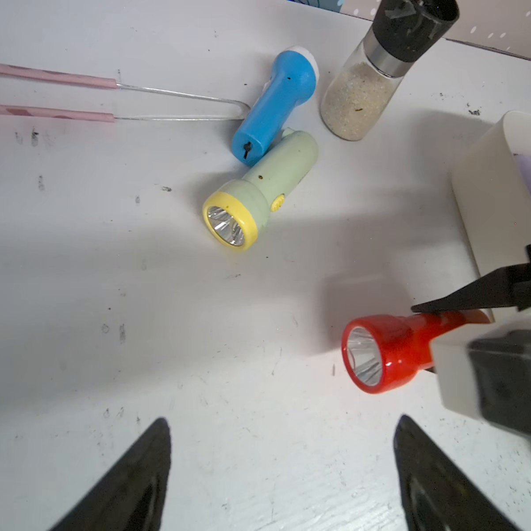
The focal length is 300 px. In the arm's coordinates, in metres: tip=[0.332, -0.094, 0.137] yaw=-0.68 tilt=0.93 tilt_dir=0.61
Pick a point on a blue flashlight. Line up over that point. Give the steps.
Blue flashlight: at (290, 87)
Going straight down, the gripper lands at: (218, 412)
Offset right in the picture ≈ 0.039 m
Offset up in the picture ≈ 0.253 m
Picture right, in the arm's axes = (cos(yaw), sin(yaw)) = (cos(-0.68), sin(-0.68)) = (0.778, -0.629)
Picture up, in the arm's axes = (-sin(yaw), cos(yaw)) = (0.629, 0.778)
Move = offset right × picture right + offset up × picture up = 0.039 × (0.778, -0.629) + 0.253 × (0.629, 0.778) = (0.189, 0.172) m
New position = tip + move = (0.332, -0.094) + (0.189, 0.172) = (0.521, 0.078) m
Distance to move = √(0.189² + 0.172²) = 0.256 m
Already lined up (within 0.02 m)? 0.256 ≥ 0.02, so no
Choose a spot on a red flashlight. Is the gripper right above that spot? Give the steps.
Red flashlight: at (384, 341)
Going straight down, the gripper lands at: (218, 412)
Offset right in the picture ≈ 0.089 m
Offset up in the picture ≈ 0.038 m
Picture right, in the arm's axes = (cos(yaw), sin(yaw)) = (cos(-0.68), sin(-0.68)) = (0.778, -0.629)
Picture up, in the arm's axes = (-sin(yaw), cos(yaw)) = (0.629, 0.778)
Move = offset right × picture right + offset up × picture up = 0.089 × (0.778, -0.629) + 0.038 × (0.629, 0.778) = (0.093, -0.026) m
New position = tip + move = (0.332, -0.094) + (0.093, -0.026) = (0.425, -0.120) m
Distance to move = √(0.093² + (-0.026)²) = 0.097 m
Lined up (within 0.02 m)? 0.097 ≥ 0.02, so no
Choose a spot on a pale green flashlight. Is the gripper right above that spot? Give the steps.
Pale green flashlight: at (240, 207)
Going straight down, the gripper lands at: (218, 412)
Offset right in the picture ≈ -0.001 m
Offset up in the picture ≈ 0.122 m
Picture right, in the arm's axes = (cos(yaw), sin(yaw)) = (cos(-0.68), sin(-0.68)) = (0.778, -0.629)
Picture up, in the arm's axes = (-sin(yaw), cos(yaw)) = (0.629, 0.778)
Move = offset right × picture right + offset up × picture up = -0.001 × (0.778, -0.629) + 0.122 × (0.629, 0.778) = (0.076, 0.096) m
New position = tip + move = (0.332, -0.094) + (0.076, 0.096) = (0.408, 0.002) m
Distance to move = √(0.076² + 0.096²) = 0.122 m
Lined up (within 0.02 m)? 0.122 ≥ 0.02, so no
